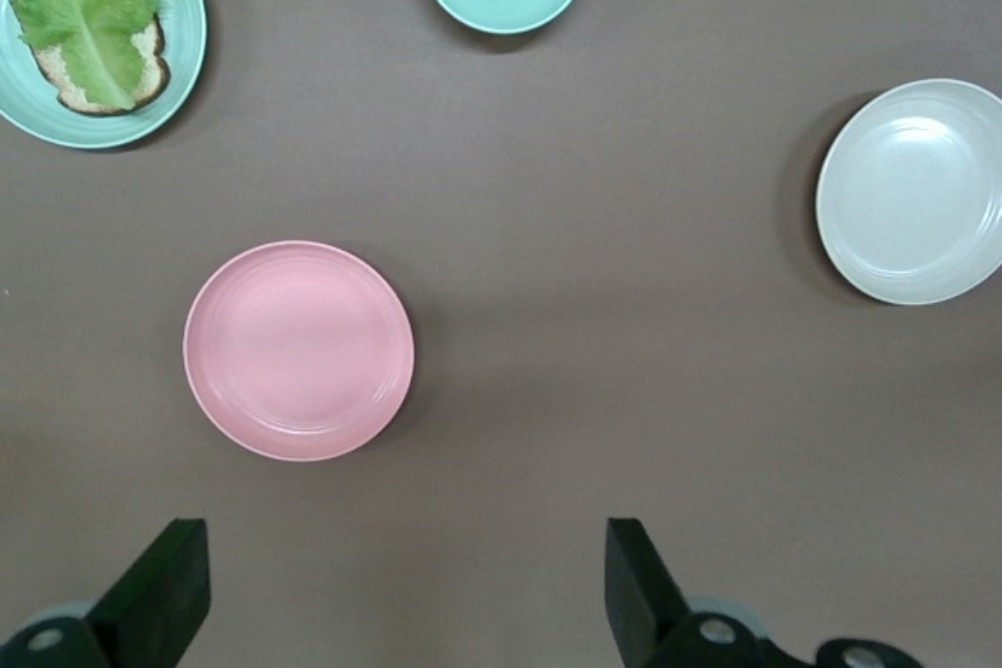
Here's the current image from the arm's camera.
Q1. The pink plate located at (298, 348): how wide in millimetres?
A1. 199 millimeters

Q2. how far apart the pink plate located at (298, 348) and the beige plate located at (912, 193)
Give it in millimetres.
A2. 566 millimeters

